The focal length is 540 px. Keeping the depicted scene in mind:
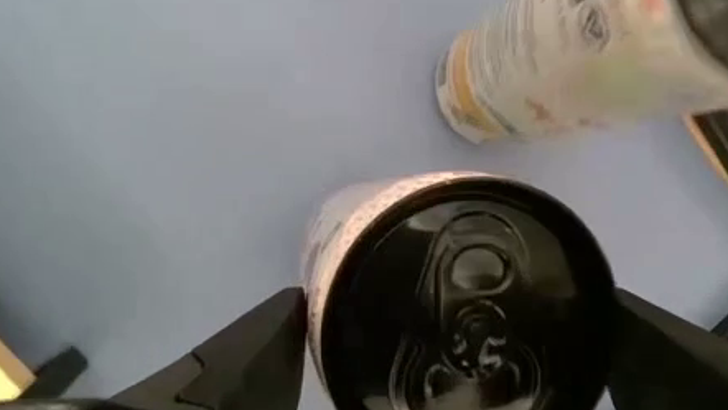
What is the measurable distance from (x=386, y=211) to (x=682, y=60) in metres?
0.067

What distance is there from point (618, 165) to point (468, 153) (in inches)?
3.12

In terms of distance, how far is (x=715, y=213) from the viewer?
10.27 inches

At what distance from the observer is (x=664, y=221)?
0.843ft

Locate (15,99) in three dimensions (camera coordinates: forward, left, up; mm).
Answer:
(209, 128, 39)

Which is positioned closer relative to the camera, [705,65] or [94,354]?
[705,65]

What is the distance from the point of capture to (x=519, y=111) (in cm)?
17.0

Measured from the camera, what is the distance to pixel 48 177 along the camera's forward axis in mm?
212

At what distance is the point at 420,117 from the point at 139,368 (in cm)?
15.4

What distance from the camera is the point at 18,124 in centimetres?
21.0

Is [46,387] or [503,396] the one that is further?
[46,387]

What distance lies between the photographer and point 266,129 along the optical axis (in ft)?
0.730

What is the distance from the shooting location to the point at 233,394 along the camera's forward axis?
68 millimetres

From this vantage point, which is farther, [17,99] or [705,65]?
[17,99]

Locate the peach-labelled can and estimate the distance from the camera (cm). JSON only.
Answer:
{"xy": [458, 335], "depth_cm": 9.0}

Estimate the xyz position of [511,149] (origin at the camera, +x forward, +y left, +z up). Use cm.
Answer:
(24.1, -6.8, 2.5)

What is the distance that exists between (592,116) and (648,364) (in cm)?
8.3

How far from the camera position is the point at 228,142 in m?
0.221
